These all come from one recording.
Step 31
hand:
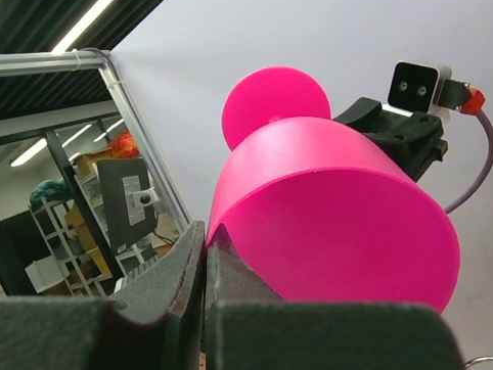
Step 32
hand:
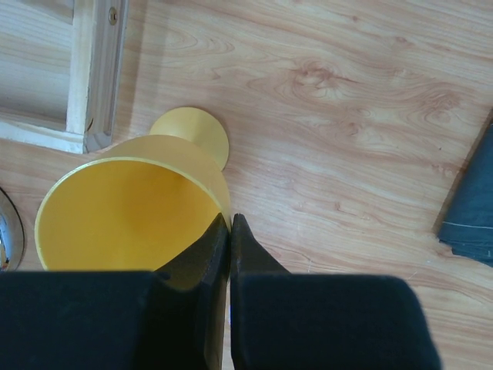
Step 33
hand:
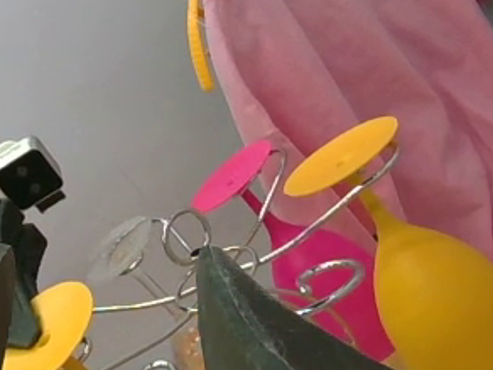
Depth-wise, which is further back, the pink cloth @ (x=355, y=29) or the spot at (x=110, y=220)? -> the spot at (x=110, y=220)
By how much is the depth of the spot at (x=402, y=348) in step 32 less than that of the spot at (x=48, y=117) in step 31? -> 4.18 m
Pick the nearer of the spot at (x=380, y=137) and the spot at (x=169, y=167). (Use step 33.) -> the spot at (x=380, y=137)
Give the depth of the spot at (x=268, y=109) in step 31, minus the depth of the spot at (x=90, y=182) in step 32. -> 0.12 m
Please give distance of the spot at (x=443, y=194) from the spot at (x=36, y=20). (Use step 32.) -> about 0.40 m
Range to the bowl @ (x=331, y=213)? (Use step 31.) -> about 0.18 m
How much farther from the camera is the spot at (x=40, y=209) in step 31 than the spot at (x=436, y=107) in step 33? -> 3.48 m
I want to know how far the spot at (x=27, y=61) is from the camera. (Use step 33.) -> about 0.79 m
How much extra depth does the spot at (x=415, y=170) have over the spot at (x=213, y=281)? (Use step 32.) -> about 0.22 m
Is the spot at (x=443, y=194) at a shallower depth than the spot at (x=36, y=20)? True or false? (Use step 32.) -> false
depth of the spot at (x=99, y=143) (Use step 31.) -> about 4.53 m
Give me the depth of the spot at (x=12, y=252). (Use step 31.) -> about 3.66 m
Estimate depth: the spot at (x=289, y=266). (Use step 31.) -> about 0.18 m
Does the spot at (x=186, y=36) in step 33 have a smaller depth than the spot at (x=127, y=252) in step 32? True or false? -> false
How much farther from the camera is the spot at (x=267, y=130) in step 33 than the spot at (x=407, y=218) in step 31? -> 0.40 m
